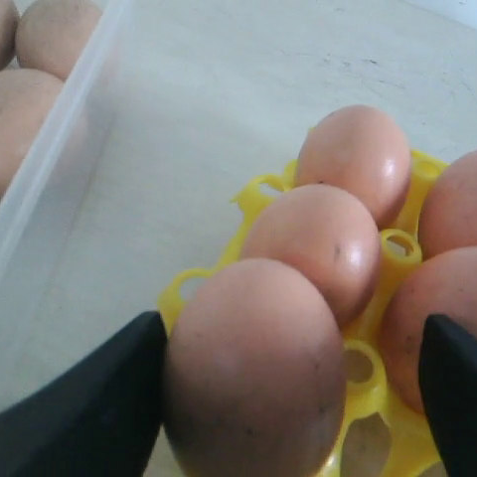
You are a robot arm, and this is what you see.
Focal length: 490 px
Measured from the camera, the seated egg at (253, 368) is 0.09 m away.
